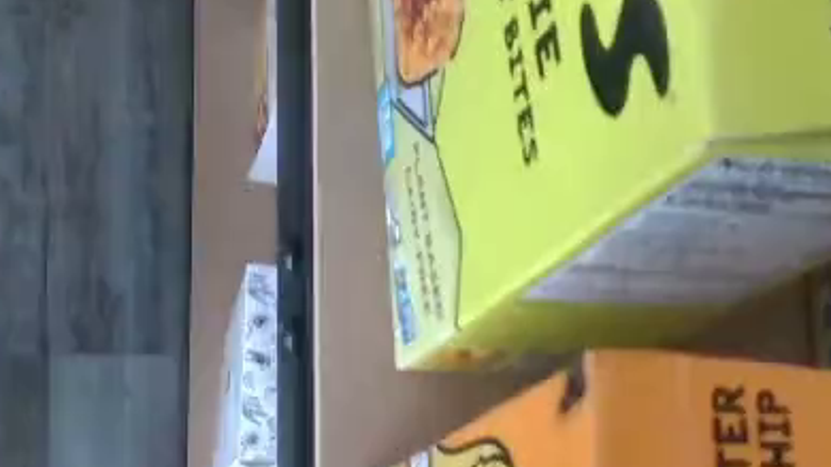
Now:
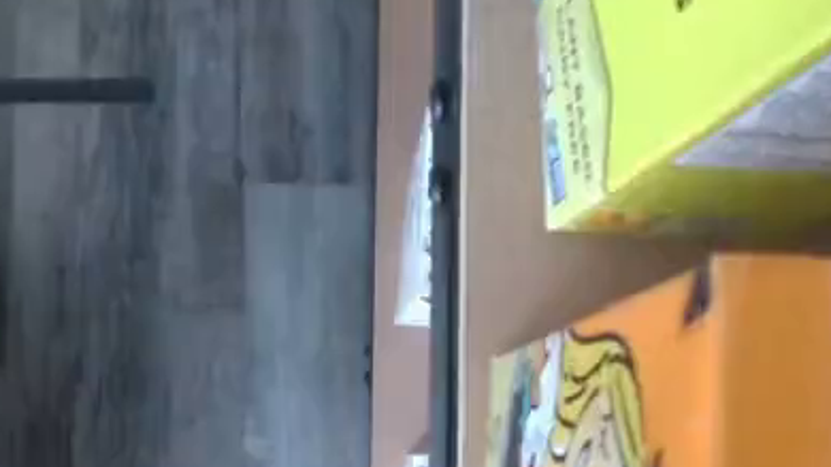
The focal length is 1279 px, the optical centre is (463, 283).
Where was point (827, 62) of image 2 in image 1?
[658, 202]
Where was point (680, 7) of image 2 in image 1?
[527, 162]
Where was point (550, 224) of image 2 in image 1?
[399, 364]
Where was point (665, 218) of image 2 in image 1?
[507, 354]
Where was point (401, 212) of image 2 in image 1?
[218, 374]
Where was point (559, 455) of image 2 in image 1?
out of view
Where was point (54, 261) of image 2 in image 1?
out of view
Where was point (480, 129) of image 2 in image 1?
[332, 277]
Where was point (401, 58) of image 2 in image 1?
[215, 229]
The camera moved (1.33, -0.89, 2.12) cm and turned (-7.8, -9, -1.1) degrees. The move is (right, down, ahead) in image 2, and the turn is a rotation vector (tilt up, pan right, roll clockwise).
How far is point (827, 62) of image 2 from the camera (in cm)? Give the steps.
Same point in image 1: (658, 202)
Lens distortion: small
Without the rotation = (658, 202) rotated by (7.8, 9, 1.1) degrees = (880, 24)
Parallax in x = 880 − 827 = 53 px
Pixels from centre = 880 − 463 = 417 px
Depth = (focal length × move right − pixels from centre × move ahead) ÷ parallax = (1279 × 1.33 − 417 × 2.12) ÷ 53 = (1701.07 − 884.04) ÷ 53 = 817.03 ÷ 53 = 15.4 cm
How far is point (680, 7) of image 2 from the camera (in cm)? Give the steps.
Same point in image 1: (527, 162)
Lens distortion: small
Without the rotation = (527, 162) rotated by (7.8, 9, 1.1) degrees = (740, -19)
Parallax in x = 740 − 680 = 60 px
Pixels from centre = 740 − 463 = 277 px
Depth = (focal length × move right − pixels from centre × move ahead) ÷ parallax = (1279 × 1.33 − 277 × 2.12) ÷ 60 = (1701.07 − 587.24) ÷ 60 = 1113.83 ÷ 60 = 18.6 cm
